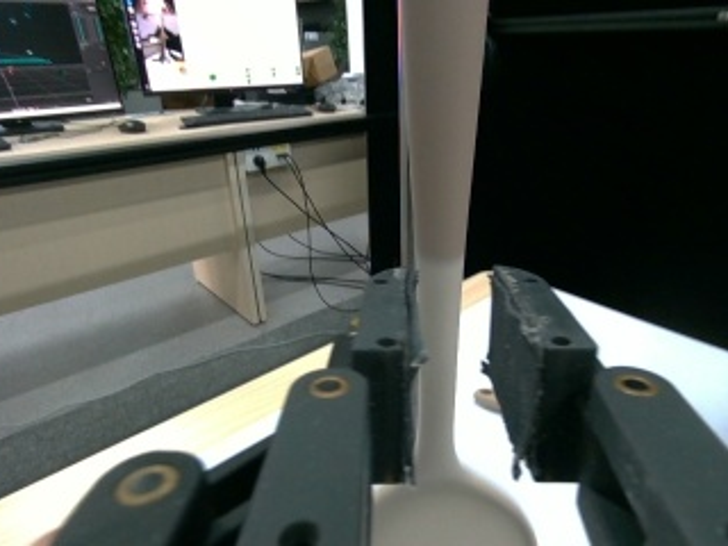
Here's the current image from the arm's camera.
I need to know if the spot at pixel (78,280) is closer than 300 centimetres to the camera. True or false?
True.

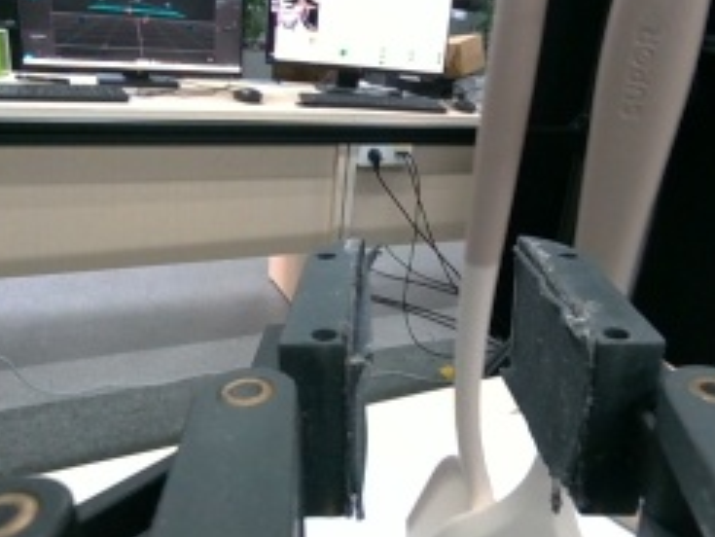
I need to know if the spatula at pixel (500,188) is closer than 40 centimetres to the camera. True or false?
True.

